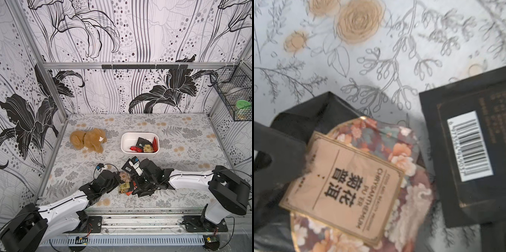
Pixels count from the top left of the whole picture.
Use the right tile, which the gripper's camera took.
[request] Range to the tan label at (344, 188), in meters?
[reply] roughly 0.124 m
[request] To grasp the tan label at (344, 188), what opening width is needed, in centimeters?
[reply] roughly 4.7 cm
